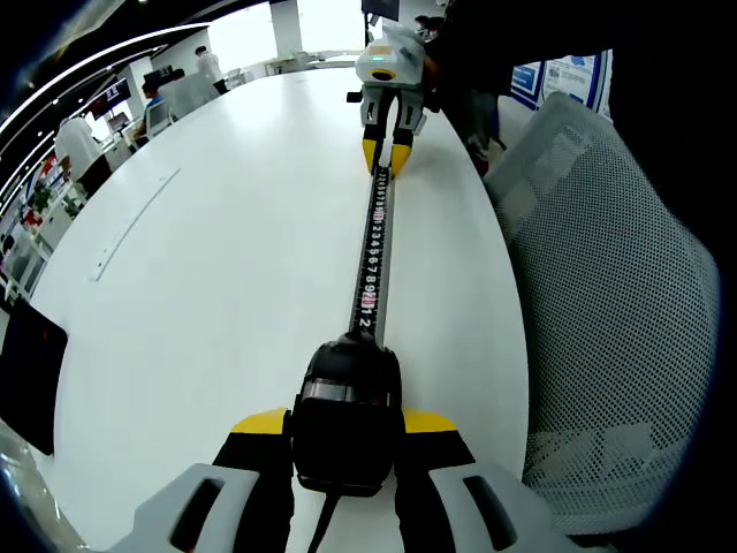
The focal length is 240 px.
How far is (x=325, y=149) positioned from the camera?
14.08 inches

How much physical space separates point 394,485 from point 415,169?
0.361m

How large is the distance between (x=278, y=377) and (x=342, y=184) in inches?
9.49

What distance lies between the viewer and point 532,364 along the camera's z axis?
0.185 metres

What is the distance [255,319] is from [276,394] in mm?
70

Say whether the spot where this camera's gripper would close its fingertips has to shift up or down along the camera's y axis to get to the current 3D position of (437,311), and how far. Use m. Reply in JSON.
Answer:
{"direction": "up", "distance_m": 0.042}

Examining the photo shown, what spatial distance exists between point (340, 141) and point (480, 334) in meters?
0.379

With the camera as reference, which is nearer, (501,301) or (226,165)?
(501,301)

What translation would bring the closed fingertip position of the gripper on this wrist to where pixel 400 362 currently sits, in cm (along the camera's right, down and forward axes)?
(2.9, -0.5, 6.4)

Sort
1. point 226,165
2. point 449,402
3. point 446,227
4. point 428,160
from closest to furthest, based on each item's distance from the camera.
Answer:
point 449,402, point 446,227, point 428,160, point 226,165

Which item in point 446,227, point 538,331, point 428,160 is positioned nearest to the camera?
point 538,331

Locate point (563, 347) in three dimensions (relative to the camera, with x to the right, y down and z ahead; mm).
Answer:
(189, 50, 160)

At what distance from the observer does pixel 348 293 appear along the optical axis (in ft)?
0.697

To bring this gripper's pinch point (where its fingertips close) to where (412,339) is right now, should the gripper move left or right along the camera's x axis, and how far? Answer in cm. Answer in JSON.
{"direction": "right", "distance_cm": 4.1}

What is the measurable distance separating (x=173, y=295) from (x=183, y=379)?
0.340ft

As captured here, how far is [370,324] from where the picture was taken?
0.192 meters

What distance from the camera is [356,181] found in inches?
11.74

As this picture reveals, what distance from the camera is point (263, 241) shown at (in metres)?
0.252

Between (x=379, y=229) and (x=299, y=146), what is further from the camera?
(x=299, y=146)

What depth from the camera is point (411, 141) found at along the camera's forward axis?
0.883 feet

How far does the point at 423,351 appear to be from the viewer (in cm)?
18.2

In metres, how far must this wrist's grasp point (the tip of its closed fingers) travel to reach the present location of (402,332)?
0.087

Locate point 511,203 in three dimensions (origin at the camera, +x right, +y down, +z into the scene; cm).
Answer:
(20.0, -11.5, 25.4)

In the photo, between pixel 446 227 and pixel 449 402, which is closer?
pixel 449 402

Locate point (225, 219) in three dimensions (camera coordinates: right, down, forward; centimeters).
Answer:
(-17.3, -9.6, 27.9)

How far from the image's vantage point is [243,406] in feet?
0.540

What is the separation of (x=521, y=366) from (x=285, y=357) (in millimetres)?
198
